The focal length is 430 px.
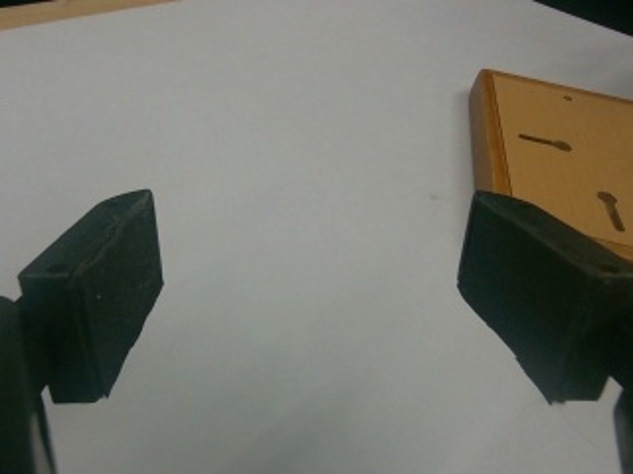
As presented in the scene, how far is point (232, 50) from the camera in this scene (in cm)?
33.9

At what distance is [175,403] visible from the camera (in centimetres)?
14.2

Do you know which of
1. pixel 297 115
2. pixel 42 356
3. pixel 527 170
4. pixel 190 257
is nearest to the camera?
pixel 42 356

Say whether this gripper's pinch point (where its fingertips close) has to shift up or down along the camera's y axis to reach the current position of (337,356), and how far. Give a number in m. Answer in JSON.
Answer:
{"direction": "down", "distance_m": 0.040}

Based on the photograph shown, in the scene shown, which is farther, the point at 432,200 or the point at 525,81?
the point at 525,81

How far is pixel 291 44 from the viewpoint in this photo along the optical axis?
36.3 centimetres

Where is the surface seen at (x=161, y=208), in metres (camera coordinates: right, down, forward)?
(-0.076, -0.014, 0.205)

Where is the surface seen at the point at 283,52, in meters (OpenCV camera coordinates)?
(-0.027, -0.152, 0.350)

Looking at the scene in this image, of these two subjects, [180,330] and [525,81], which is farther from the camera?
[525,81]

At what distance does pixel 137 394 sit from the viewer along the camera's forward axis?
0.467 ft

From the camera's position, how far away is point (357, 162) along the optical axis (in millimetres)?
256

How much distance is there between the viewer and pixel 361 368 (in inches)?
6.46

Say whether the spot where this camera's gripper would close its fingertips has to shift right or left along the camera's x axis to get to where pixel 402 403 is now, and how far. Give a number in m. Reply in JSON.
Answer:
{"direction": "right", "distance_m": 0.029}

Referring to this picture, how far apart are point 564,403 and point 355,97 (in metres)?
0.226

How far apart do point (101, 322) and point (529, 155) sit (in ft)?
0.830

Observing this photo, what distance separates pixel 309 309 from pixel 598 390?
0.371 feet

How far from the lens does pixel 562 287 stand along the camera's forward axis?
7.7 cm

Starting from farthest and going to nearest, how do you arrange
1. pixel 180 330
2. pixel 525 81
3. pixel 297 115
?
pixel 525 81 → pixel 297 115 → pixel 180 330

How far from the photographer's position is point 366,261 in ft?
0.665

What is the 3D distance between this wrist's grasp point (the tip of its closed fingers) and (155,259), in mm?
42

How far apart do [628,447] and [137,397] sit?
13.3 cm

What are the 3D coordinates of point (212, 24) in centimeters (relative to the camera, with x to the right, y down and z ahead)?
(-9.2, -18.8, 37.1)

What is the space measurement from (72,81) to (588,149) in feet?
1.095

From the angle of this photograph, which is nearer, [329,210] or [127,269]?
[127,269]

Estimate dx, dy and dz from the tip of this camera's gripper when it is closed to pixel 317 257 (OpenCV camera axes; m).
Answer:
(-0.002, 0.003, 0.086)

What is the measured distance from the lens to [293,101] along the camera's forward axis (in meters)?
0.295

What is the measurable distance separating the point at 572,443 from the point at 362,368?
7.7cm
